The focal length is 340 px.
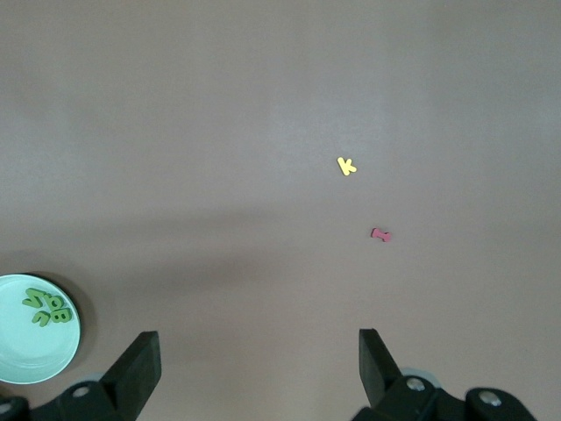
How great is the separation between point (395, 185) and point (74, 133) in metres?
0.559

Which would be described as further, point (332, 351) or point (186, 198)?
point (332, 351)

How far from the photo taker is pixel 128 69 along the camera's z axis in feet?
1.841

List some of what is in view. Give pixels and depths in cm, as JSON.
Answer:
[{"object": "green plate", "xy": [25, 359], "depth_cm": 60.7}]

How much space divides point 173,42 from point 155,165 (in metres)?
0.205

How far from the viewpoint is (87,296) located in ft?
1.979

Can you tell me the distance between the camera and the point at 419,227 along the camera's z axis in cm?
60.7

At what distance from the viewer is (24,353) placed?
606mm

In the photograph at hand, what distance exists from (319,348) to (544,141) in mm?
549

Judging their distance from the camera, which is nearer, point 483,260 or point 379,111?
point 379,111

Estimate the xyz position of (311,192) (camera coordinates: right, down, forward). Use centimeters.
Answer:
(5.1, -3.4, 59.4)

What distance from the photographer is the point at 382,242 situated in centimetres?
60.8

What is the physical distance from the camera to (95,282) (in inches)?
23.64

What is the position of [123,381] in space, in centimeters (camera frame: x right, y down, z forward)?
(-5.4, 5.8, 11.4)

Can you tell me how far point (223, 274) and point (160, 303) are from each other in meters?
0.126

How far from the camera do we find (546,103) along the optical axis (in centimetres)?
58.8

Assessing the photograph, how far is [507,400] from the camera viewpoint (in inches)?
3.65

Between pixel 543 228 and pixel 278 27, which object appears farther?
pixel 543 228
